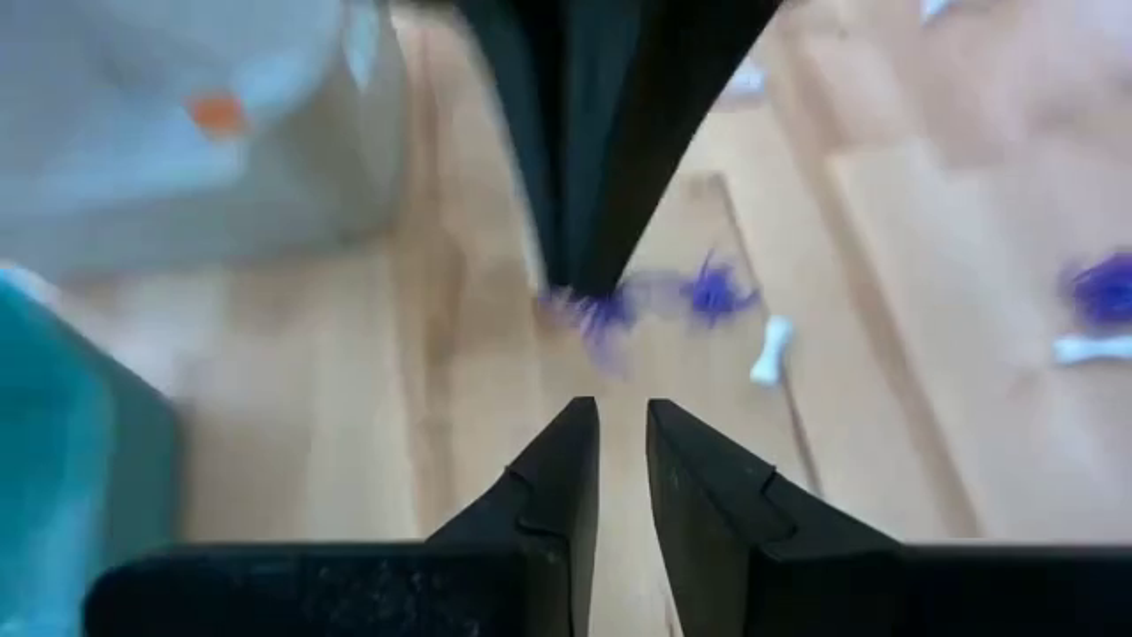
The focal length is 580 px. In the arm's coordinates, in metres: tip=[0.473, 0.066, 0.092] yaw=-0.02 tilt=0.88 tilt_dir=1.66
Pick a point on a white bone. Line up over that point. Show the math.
White bone: at (780, 330)
Going straight down, the gripper lands at: (640, 518)
Error right in the image ~ 0.055 m
Error up in the image ~ 0.063 m
Image right, in the arm's axes = (cos(yaw), sin(yaw)) = (cos(-0.02), sin(-0.02)) = (1.000, -0.020)
Image up, in the arm's axes = (-sin(yaw), cos(yaw)) = (0.020, 1.000)
Move = error right * image right + error up * image up = 0.055 * (1.000, -0.020) + 0.063 * (0.020, 1.000) = (0.056, 0.062) m
New position = tip + move = (0.473, 0.066) + (0.056, 0.062) = (0.529, 0.128) m
Distance to move = sqrt(0.056**2 + 0.062**2) = 0.084 m
Already lined up (within 0.02 m)? 0.084 >= 0.02, so no
